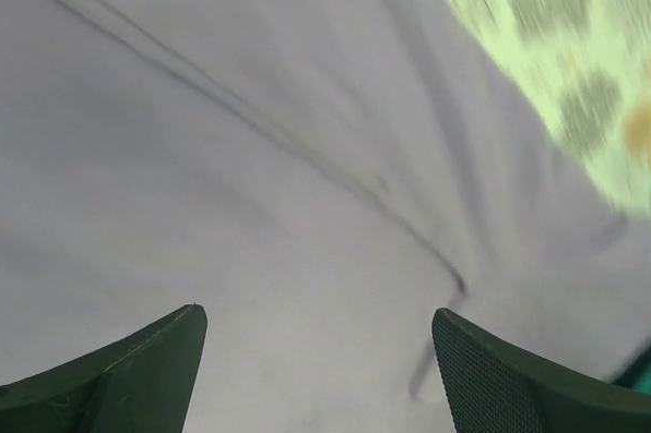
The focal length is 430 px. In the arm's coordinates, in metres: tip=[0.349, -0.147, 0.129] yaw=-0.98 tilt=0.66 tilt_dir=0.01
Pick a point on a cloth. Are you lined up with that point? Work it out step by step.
Cloth: pixel (333, 175)
Spot straight below the gripper: (242, 236)
Gap right in the image ~ 0.056 m
Gap up in the image ~ 0.033 m
Image right, in the arm's axes = (cos(yaw), sin(yaw)) = (cos(-0.98), sin(-0.98)) = (0.557, -0.830)
Image up, in the arm's axes = (-sin(yaw), cos(yaw)) = (0.830, 0.557)
Move = gap right * image right + gap up * image up = 0.056 * (0.557, -0.830) + 0.033 * (0.830, 0.557) = (0.059, -0.028) m
New position = tip + move = (0.349, -0.147) + (0.059, -0.028) = (0.408, -0.175) m
Distance to move = sqrt(0.059**2 + (-0.028)**2) = 0.065 m
Lined up (within 0.02 m)? 0.065 >= 0.02, so no
